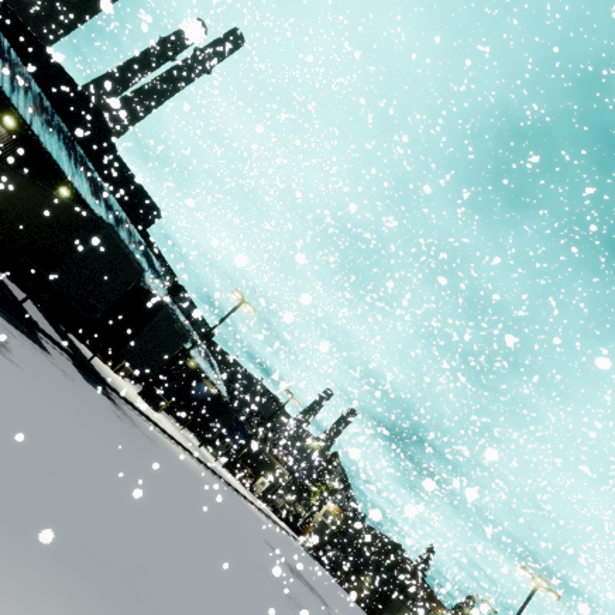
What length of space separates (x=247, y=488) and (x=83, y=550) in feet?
149

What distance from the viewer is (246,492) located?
44.0 m

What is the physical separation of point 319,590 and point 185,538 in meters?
23.8

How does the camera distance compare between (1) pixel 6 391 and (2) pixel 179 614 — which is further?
(1) pixel 6 391

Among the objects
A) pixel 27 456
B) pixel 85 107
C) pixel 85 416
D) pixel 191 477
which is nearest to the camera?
pixel 27 456

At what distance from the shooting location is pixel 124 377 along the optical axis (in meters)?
32.3

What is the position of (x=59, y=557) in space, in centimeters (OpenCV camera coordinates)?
(-309, 312, 538)

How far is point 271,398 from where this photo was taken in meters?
59.4

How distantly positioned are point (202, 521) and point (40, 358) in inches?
298

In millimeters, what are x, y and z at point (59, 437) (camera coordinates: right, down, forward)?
(-5236, 2768, 9213)

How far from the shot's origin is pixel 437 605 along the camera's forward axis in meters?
63.4

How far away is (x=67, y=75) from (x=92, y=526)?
27.7 metres

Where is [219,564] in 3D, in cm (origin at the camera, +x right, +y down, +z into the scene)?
(-246, 710, 1207)

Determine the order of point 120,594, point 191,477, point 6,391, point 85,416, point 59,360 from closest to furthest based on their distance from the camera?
1. point 120,594
2. point 6,391
3. point 85,416
4. point 59,360
5. point 191,477

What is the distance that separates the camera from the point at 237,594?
36.7 feet

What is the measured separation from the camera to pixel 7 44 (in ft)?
76.4

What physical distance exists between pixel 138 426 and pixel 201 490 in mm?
4193

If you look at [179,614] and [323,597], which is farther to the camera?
[323,597]

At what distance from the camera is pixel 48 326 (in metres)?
19.5

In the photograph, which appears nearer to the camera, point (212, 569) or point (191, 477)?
point (212, 569)

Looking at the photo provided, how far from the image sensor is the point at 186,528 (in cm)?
1231

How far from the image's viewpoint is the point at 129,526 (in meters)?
8.38

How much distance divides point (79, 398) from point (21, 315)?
4.90 m
